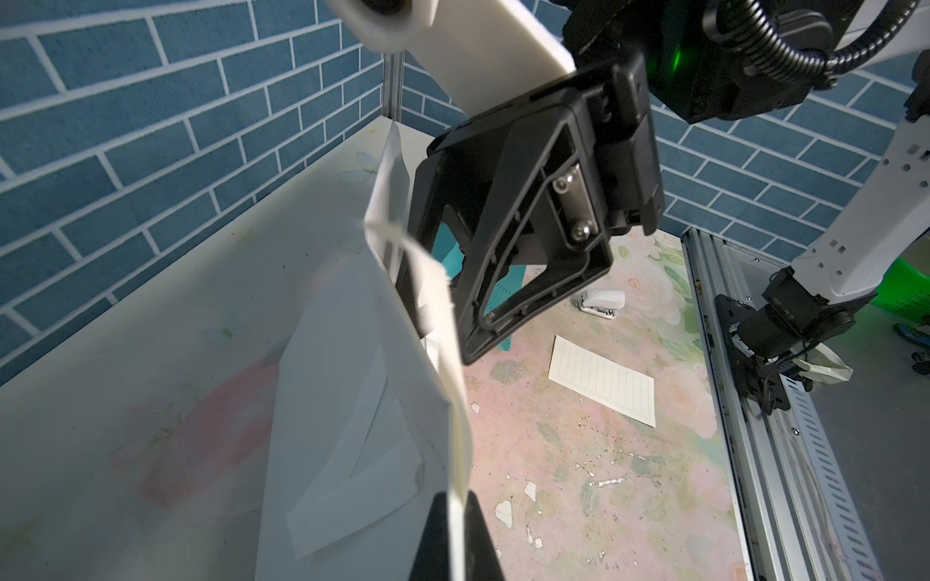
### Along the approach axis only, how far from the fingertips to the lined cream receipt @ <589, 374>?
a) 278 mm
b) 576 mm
a)

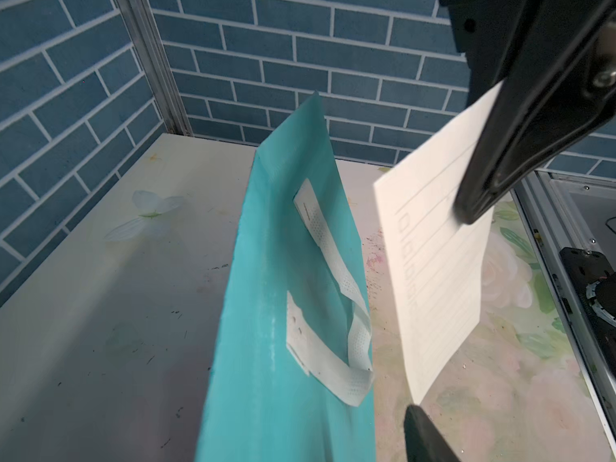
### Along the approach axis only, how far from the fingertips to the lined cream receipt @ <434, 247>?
30 mm

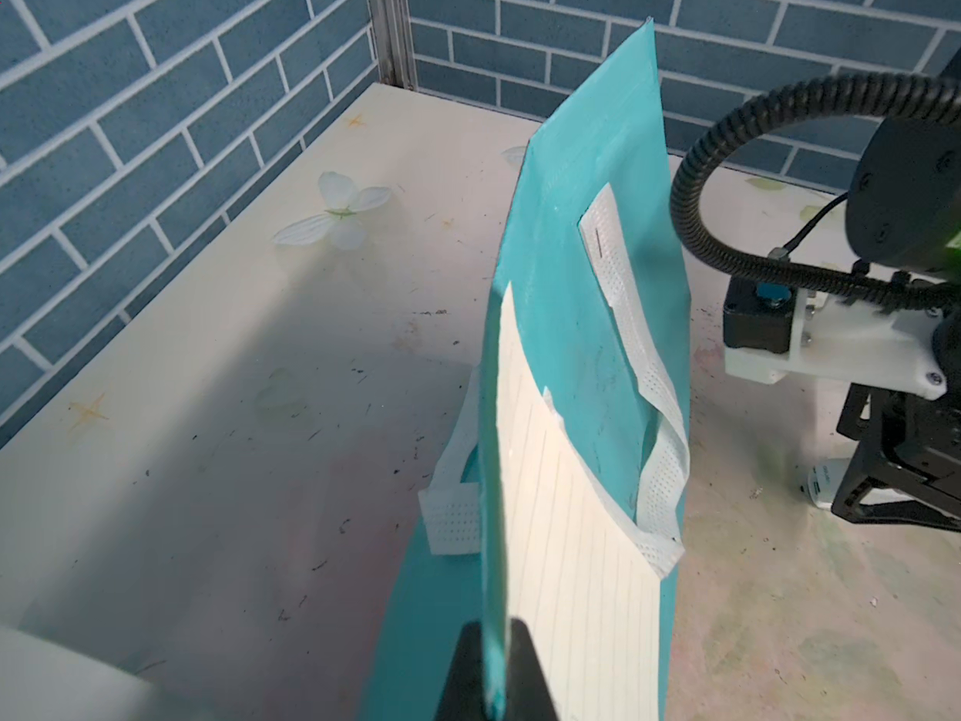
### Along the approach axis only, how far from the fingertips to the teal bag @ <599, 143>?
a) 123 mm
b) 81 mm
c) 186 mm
a)

